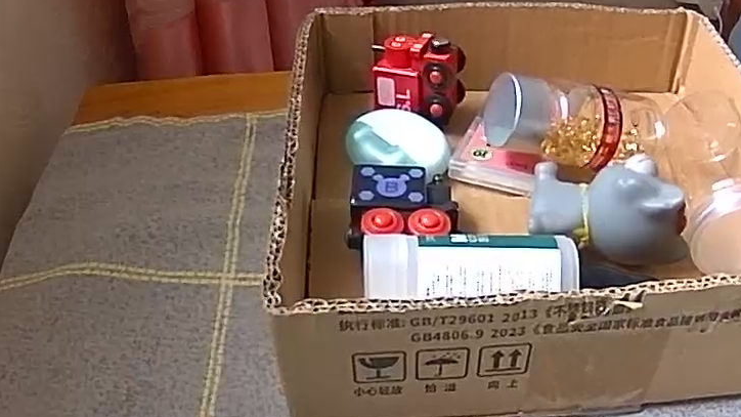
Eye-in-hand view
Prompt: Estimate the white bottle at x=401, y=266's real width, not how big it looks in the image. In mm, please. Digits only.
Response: 24

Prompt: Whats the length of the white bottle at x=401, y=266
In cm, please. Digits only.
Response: 8.2

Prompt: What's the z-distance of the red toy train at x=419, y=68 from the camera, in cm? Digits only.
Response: 42.4

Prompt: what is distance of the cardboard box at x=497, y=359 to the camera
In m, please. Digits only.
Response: 0.289

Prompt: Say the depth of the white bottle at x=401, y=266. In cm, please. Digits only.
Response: 28.4

